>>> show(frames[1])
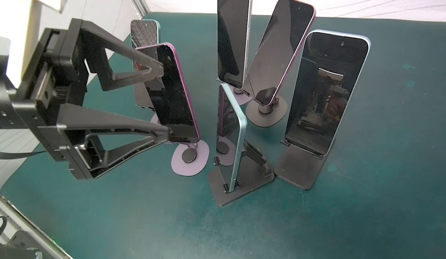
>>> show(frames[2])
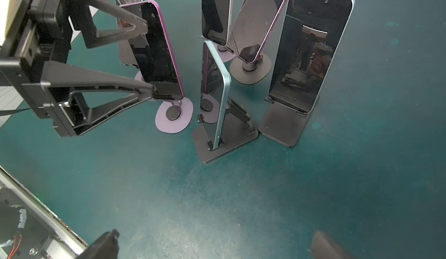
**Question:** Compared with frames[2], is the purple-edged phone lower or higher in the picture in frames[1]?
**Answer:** lower

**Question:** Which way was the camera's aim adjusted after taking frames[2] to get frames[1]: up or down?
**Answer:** up

